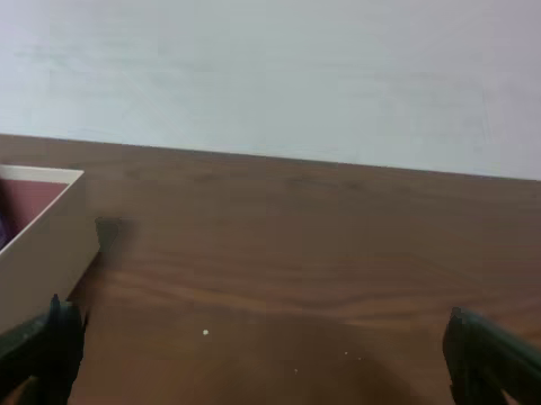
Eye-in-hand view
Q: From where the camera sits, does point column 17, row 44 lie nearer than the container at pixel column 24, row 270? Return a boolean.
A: false
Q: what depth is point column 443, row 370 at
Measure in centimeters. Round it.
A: The camera is 28 cm from point column 443, row 370.
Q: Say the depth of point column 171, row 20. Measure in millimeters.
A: Looks like 523 mm.
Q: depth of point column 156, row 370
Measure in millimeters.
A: Approximately 269 mm.
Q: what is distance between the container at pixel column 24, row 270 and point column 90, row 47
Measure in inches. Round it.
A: I'd say 17 in.
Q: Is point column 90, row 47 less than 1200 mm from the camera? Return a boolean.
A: true
